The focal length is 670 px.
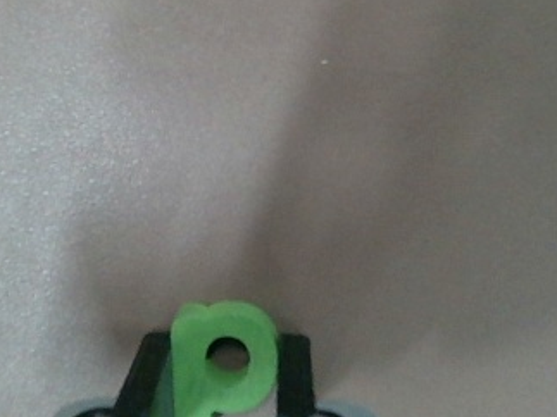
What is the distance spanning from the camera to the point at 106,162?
6.01 inches

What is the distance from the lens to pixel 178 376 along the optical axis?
15.6 centimetres

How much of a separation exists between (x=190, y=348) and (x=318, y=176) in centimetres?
4.9

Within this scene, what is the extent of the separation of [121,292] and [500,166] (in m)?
0.093

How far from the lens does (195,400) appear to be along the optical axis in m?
0.157

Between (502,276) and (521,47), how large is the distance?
5.4cm

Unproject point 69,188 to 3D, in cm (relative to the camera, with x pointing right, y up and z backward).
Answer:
(-4.8, 0.5, -15.4)

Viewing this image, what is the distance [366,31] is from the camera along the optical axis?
147mm

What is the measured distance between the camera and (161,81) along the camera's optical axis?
0.489 feet

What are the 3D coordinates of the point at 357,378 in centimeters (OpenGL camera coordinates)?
(1.9, -4.0, -16.5)

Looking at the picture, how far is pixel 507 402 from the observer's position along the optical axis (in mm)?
167

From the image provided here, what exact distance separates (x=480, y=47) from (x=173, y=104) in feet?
0.232

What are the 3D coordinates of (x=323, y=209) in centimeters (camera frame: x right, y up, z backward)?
(1.0, 0.0, -15.6)

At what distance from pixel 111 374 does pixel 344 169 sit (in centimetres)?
7.4

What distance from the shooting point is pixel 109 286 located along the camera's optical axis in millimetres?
159

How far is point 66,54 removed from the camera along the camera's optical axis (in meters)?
0.147

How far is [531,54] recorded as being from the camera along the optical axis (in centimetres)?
14.9

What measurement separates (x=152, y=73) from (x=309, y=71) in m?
0.036
